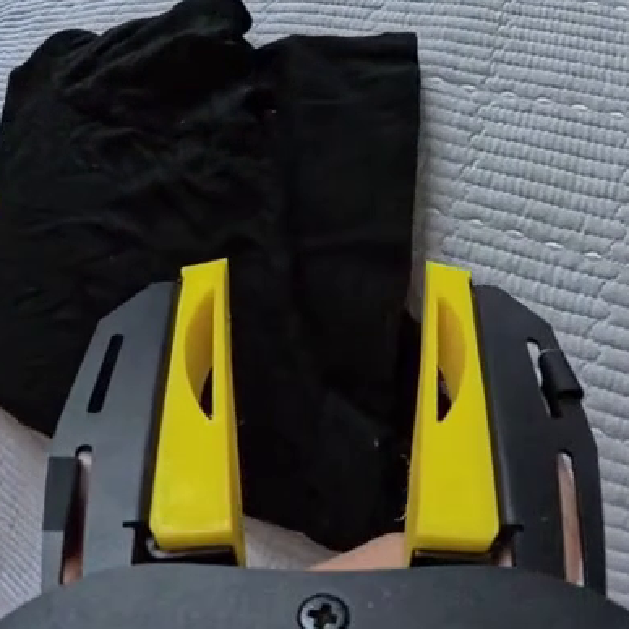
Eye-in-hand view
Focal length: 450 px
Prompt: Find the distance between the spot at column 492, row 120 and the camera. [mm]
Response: 187 millimeters

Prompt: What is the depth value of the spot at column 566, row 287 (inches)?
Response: 6.7 inches

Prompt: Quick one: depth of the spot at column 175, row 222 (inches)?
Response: 8.1 inches

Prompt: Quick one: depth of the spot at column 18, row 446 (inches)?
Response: 10.0 inches

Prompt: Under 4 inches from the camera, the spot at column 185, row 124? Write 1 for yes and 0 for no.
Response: 0

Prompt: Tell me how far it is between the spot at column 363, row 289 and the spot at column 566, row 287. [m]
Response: 0.085 meters

